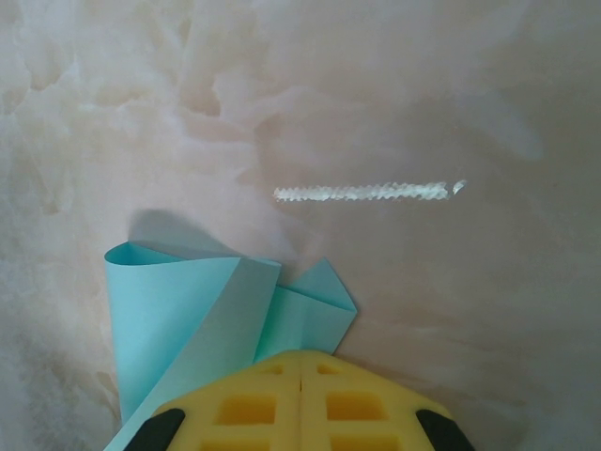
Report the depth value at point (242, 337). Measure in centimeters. approximately 9.8 cm
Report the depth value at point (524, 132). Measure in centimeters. approximately 6.2 cm
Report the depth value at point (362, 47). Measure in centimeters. approximately 7.2 cm
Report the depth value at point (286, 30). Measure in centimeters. approximately 7.9 cm
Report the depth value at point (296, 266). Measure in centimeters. approximately 8.9 cm
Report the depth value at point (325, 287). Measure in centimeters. approximately 8.6 cm
